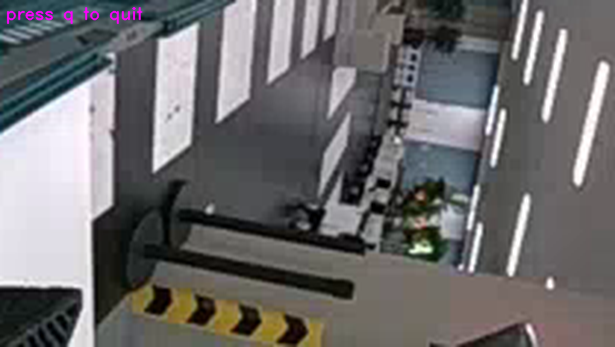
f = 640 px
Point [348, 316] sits 2.72 m from the camera.
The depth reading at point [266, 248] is 3.25 m.
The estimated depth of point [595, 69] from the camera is 6.36 m.
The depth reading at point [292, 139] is 5.37 m.
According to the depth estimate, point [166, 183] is 2.84 m from the camera.
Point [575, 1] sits 7.75 m from the camera.
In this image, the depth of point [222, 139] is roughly 3.50 m.
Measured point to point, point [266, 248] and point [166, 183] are 0.67 m apart.
